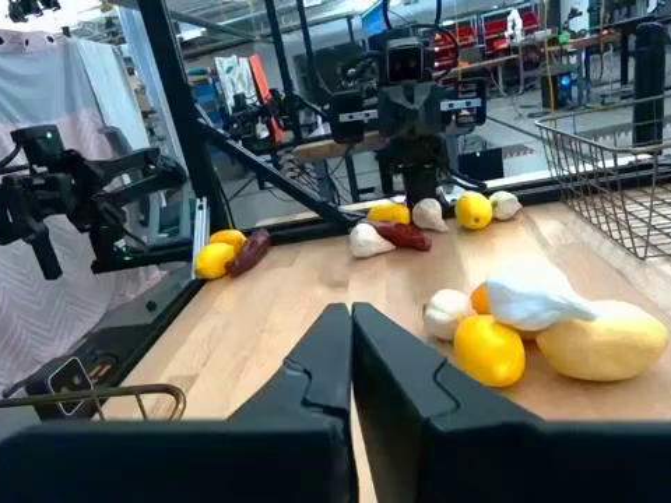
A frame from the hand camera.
What's the distance to pixel (299, 403) from the camera position? (Unit: millimetres) A rough figure will do. Answer: 62 mm.
How far is pixel (646, 375) from where the picture was taken? (Unit: millimetres) A rough figure will do. Answer: 337 mm.
distance from camera to pixel (306, 190)? (Unit: millimetres) A rough figure will do. Answer: 775 mm.
Find the depth of pixel (248, 231). (Unit: millimetres) A rough figure will do. Answer: 823 mm.
Looking at this photo, what's the depth of pixel (590, 234)? (Unit: millimetres) A rough figure will do. Answer: 586 mm.
Is pixel (120, 111) less than 2000 mm away from where the picture was taken? Answer: Nope.
What's the camera's distance to pixel (562, 224)? (Unit: millimetres) A rough figure will do. Answer: 634 mm.
